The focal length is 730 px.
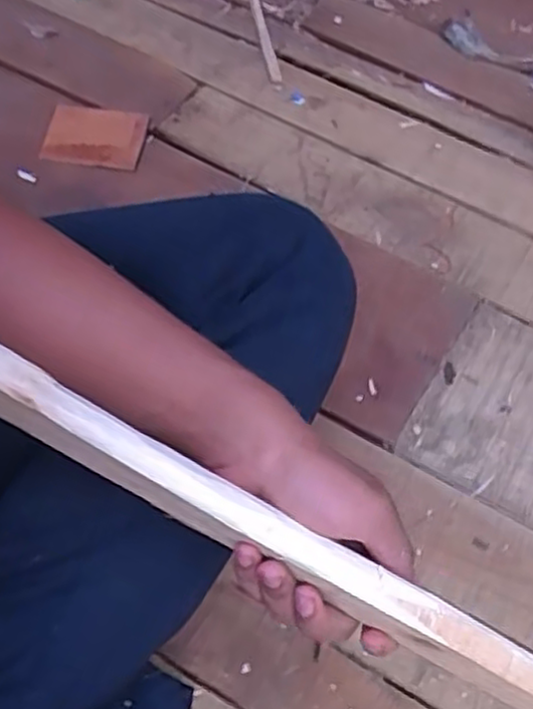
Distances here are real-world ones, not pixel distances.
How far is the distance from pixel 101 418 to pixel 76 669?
6.89 inches

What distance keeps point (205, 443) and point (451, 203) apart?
526 millimetres

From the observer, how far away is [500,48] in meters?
0.928

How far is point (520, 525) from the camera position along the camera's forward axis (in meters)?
0.589

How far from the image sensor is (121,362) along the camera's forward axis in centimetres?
39.2

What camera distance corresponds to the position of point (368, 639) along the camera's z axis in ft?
1.219

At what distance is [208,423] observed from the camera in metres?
0.376

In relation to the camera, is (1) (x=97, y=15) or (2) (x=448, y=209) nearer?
(2) (x=448, y=209)

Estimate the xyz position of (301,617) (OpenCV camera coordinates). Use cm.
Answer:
(1.7, 13.3, 35.9)

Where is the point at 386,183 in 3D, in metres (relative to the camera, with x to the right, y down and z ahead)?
(0.136, -0.192, 0.817)

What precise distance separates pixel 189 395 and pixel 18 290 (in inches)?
4.34

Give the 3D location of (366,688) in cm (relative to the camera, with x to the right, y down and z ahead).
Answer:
(7.3, 24.5, 51.4)

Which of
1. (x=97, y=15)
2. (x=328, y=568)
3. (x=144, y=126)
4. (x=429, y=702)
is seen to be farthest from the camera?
(x=97, y=15)

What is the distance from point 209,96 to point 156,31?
0.445 ft

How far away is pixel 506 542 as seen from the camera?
1.910 ft

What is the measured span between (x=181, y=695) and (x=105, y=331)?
0.897 feet

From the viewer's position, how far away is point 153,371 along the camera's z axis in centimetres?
38.9

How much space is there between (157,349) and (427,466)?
1.068 feet

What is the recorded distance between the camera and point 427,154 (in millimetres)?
836

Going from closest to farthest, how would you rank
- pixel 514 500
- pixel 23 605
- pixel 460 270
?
pixel 23 605
pixel 514 500
pixel 460 270

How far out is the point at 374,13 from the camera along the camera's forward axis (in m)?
0.974

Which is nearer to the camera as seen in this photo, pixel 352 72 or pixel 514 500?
pixel 514 500

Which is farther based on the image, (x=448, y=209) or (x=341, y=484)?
(x=448, y=209)
